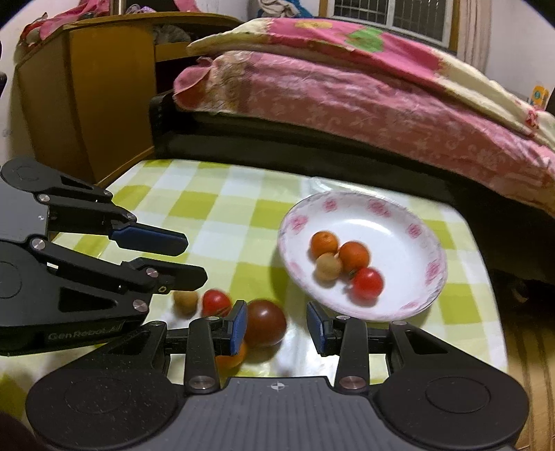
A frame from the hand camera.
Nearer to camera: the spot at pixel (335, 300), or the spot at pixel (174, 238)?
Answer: The spot at pixel (174, 238) is nearer.
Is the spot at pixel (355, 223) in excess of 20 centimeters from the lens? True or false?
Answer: true
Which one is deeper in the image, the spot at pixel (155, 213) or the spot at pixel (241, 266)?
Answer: I'd go with the spot at pixel (155, 213).
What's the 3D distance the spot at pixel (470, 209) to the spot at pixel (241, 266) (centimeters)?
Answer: Around 37.3 centimeters, point to point.
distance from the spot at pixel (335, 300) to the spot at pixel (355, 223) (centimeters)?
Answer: About 11.5 centimeters apart.
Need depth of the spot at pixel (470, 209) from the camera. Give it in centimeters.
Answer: Depth: 33.9 centimeters.
